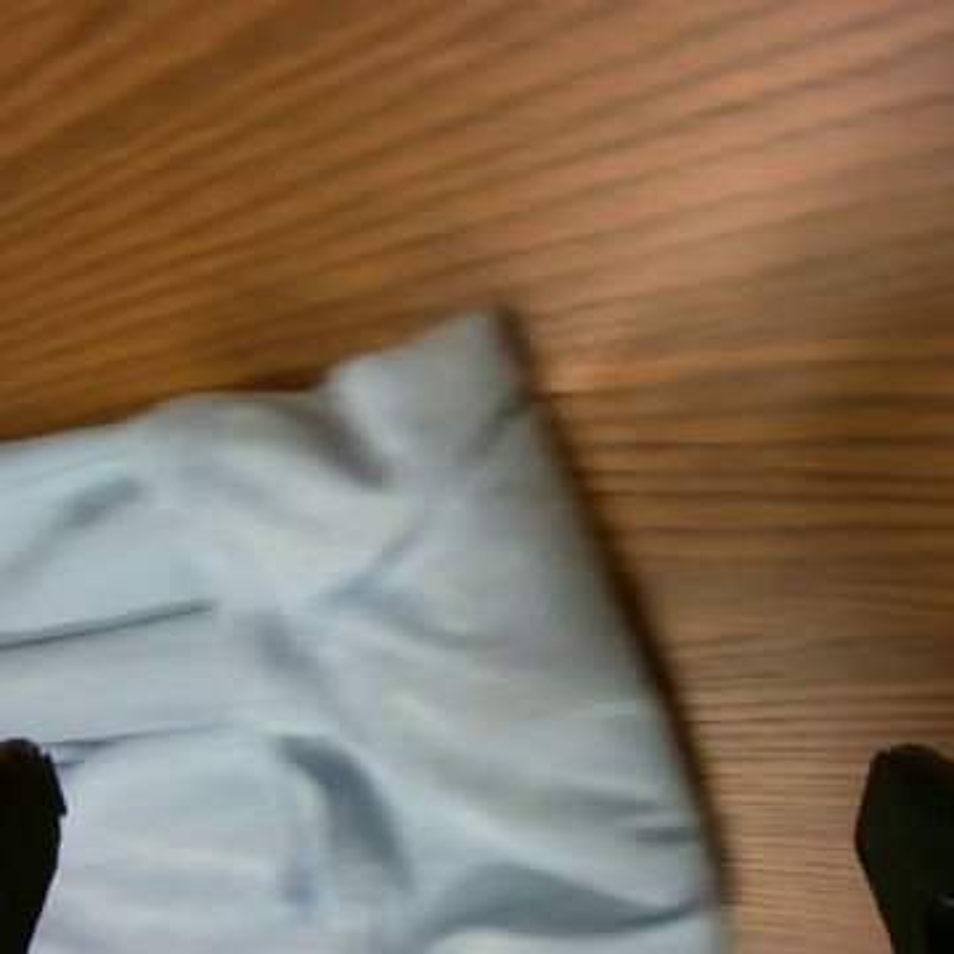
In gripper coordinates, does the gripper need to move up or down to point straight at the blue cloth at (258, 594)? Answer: The gripper should go down.
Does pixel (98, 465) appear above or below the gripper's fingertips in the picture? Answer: In the picture, pixel (98, 465) is above the gripper's fingertips.
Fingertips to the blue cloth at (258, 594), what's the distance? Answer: My estimate: 18.9 cm.
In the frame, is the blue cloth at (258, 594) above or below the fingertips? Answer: In the frame, the blue cloth at (258, 594) is above the fingertips.
